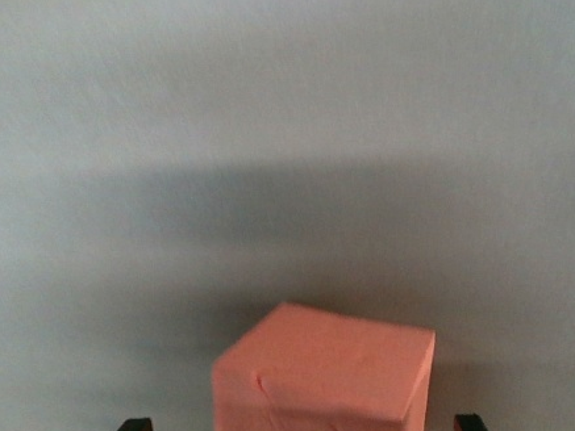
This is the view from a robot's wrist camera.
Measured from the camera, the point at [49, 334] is 264 mm away.
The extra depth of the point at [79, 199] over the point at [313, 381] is 84 mm.
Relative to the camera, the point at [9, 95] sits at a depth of 236 mm.
